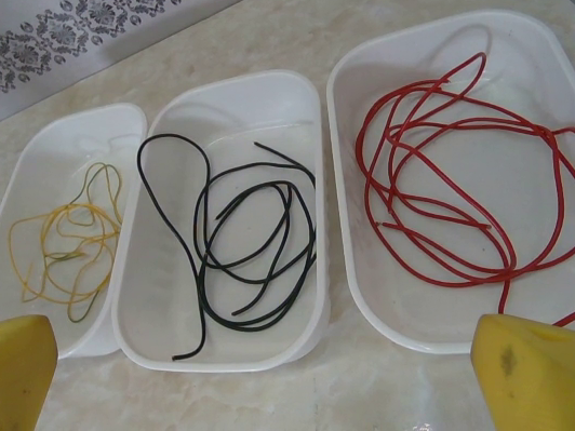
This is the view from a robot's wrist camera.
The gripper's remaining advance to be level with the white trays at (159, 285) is 216 mm.
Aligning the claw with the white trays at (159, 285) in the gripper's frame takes 87 mm to the left and 168 mm down.
